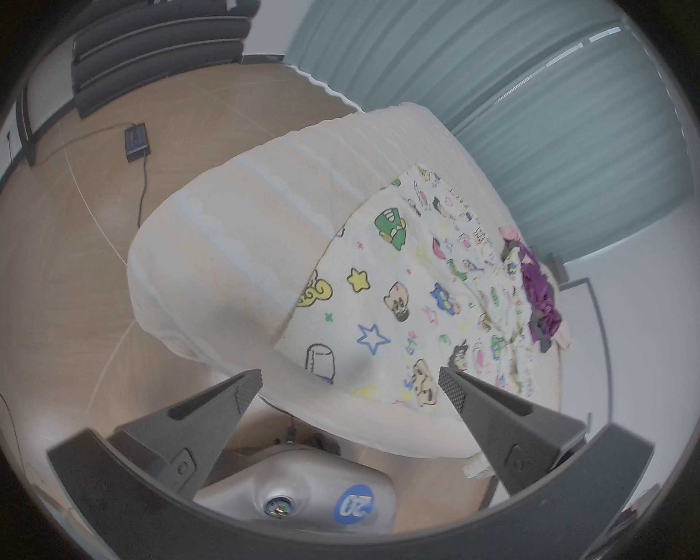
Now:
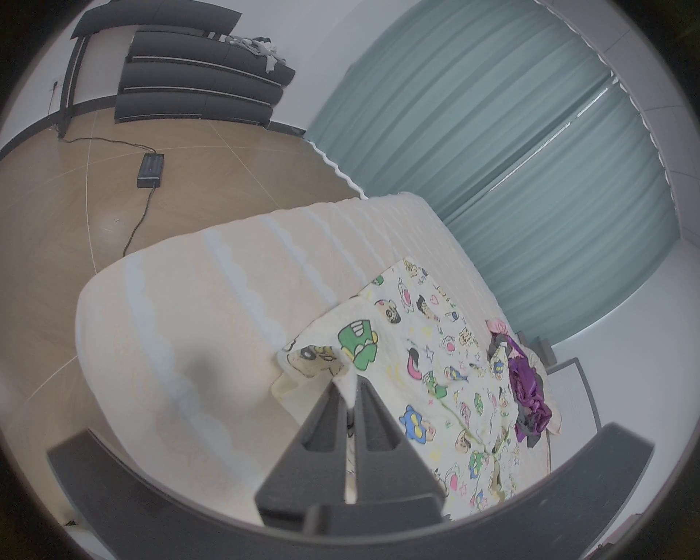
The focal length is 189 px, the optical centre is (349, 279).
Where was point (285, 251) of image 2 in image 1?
[313, 161]
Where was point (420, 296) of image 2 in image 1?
[435, 198]
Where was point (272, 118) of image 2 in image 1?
[245, 52]
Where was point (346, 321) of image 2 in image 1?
[379, 210]
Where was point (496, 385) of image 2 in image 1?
[510, 284]
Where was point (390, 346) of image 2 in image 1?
[416, 231]
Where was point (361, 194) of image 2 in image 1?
[359, 110]
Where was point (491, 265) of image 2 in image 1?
[504, 176]
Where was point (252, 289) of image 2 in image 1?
[296, 193]
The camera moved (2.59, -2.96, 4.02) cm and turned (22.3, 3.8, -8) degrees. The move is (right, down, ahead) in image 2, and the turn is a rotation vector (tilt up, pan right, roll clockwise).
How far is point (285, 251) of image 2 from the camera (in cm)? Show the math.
Match in image 1: (313, 161)
Lens distortion: too large to triangulate
Depth by eye ≈ 19.9 cm
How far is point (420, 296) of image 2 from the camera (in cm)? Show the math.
Match in image 1: (435, 198)
Lens distortion: too large to triangulate
Depth by eye ≈ 34.7 cm
